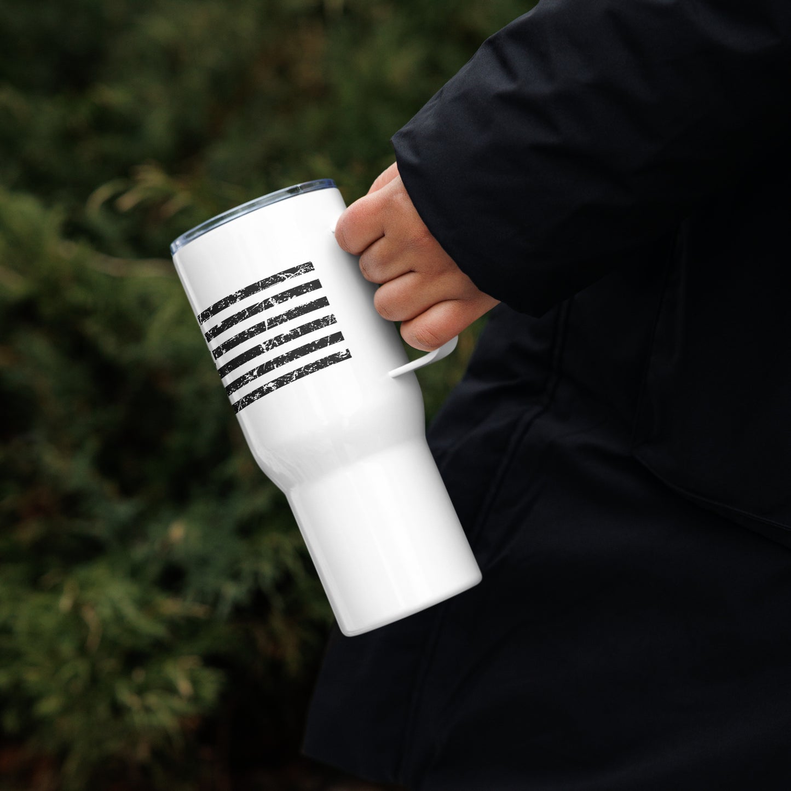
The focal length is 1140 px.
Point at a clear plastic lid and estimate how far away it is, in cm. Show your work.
Position in the image: (248, 209)
Edges: (170, 245), (330, 179)
Size in the image = √((330 − 170)² + (245 − 179)²) = 173 px
True size ≈ 8.0 cm
Distance = focal length × true size / size in the image = 1140 × 8.0 / 173 = 52.7 cm
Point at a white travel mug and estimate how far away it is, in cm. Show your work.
Position in the image: (326, 403)
Edges: (243, 204), (417, 609)
Size in the image = √((417 − 243)² + (609 − 204)²) = 441 px
True size ≈ 20.6 cm
Distance = focal length × true size / size in the image = 1140 × 20.6 / 441 = 53.3 cm
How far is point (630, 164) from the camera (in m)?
0.463
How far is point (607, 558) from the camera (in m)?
0.562
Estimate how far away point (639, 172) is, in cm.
46.4
